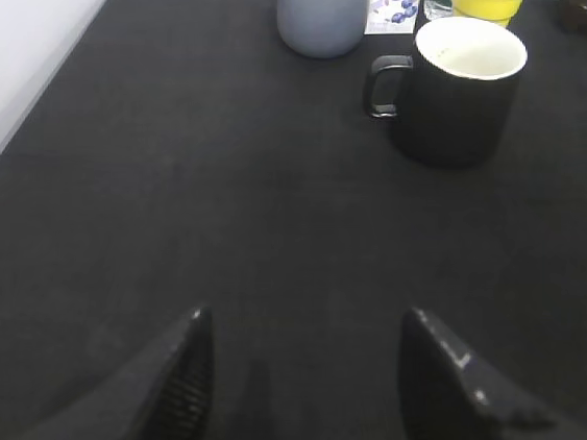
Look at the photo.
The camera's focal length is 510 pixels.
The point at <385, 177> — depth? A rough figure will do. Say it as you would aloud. forty centimetres
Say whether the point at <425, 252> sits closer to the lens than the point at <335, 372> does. no
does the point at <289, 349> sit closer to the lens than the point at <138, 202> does yes
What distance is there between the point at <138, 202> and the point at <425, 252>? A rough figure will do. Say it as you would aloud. twenty-one centimetres
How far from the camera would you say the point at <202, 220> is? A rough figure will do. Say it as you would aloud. thirty-seven centimetres
